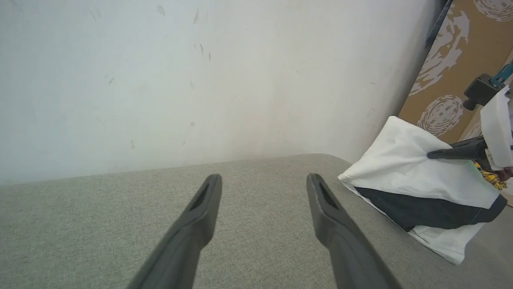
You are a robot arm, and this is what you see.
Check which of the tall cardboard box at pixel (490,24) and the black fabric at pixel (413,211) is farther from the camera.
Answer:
the tall cardboard box
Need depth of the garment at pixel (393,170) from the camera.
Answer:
39.0 centimeters
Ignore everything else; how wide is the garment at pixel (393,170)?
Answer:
13.1 centimeters
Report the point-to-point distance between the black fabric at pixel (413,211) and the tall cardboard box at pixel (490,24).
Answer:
79.9 centimeters
